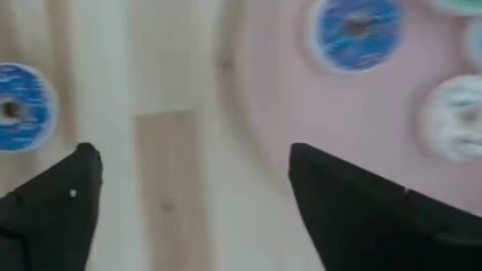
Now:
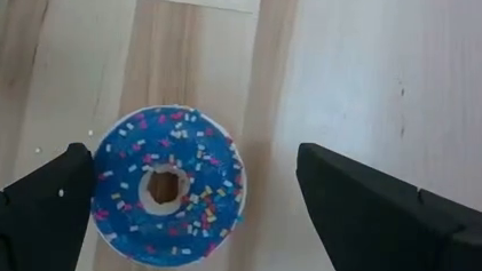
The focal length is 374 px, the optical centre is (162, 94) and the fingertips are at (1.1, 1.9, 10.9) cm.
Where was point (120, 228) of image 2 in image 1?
out of view
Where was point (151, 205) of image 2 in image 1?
[2, 120]
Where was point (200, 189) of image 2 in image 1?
[23, 104]
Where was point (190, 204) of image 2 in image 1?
[20, 113]
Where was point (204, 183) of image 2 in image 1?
[24, 101]
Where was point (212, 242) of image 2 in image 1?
[37, 131]
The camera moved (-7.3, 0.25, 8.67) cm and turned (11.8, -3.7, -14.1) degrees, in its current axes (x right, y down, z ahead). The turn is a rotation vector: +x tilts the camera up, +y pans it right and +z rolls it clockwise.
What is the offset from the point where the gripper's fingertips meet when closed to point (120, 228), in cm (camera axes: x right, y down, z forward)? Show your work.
In image 1: out of view, so can't triangulate
Estimated depth ≈ 10.4 cm
Right of the camera = (x - centre x) * depth / focal length = (120 - 162) * 10.4 / 374 = -1.2 cm
Down from the camera = (y - centre y) * depth / focal length = (228 - 94) * 10.4 / 374 = 3.7 cm
From the fingertips = (right, down, depth) - fingertips = (-1.2, 3.7, 10.4) - (1.1, 1.9, 10.9) = (-2.3, 1.8, -0.5) cm
Would the fingertips close on that exact spot? maybe
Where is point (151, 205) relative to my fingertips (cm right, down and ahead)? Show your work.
In image 1: (2, 120)
Lens distortion: small
Without the rotation = (2, 120) rotated by (-11.8, 3.7, 14.1) degrees = (15, 160)
Disparity in x = 15 - 151 = -136 px
Pixels from centre = 15 - 162 = -147 px
Depth = (focal length * move right - pixels from centre * move ahead) / disparity = (374 * (-7.3) - (-147) * 8.67) / (-136) = (-2730.2 - (-1274.49)) / (-136) = -1455.71 / (-136) = 10.7 cm
Right of the camera = (x - centre x) * depth / focal length = (151 - 162) * 10.7 / 374 = -0.3 cm
Down from the camera = (y - centre y) * depth / focal length = (205 - 94) * 10.7 / 374 = 3.2 cm
From the fingertips = (right, down, depth) - fingertips = (-0.3, 3.2, 10.7) - (1.1, 1.9, 10.9) = (-1.4, 1.3, -0.2) cm
Would the fingertips close on that exact spot? maybe
